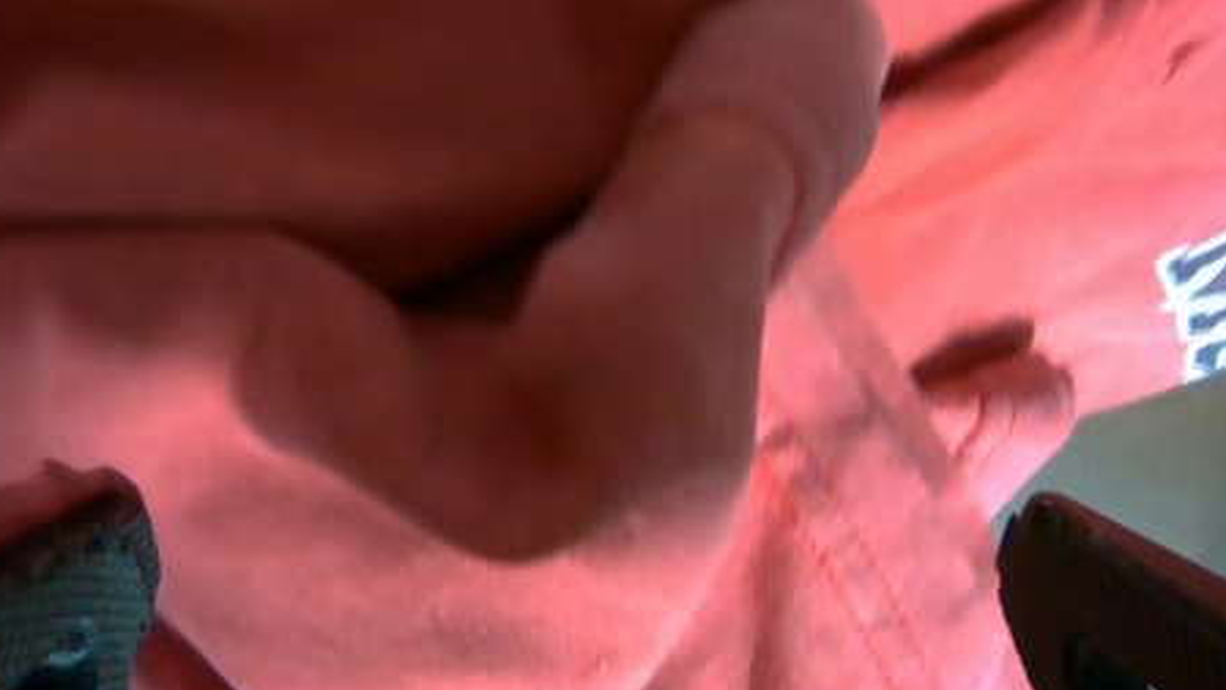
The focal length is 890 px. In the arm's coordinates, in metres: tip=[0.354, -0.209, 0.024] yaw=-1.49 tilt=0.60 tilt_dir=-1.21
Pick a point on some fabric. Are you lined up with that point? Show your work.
Fabric: pixel (291, 67)
Going straight down, the gripper lands at: (572, 542)
Gap right in the picture ≈ -0.016 m
Gap up in the picture ≈ 0.048 m
Picture right, in the arm's axes = (cos(yaw), sin(yaw)) = (cos(-1.49), sin(-1.49)) = (0.081, -0.997)
Picture up, in the arm's axes = (-sin(yaw), cos(yaw)) = (0.997, 0.081)
Move = gap right × picture right + gap up × picture up = -0.016 × (0.081, -0.997) + 0.048 × (0.997, 0.081) = (0.047, 0.020) m
New position = tip + move = (0.354, -0.209) + (0.047, 0.020) = (0.401, -0.189) m
Length of the move = √(0.047² + 0.020²) = 0.051 m
Lined up (within 0.02 m)? 0.051 ≥ 0.02, so no
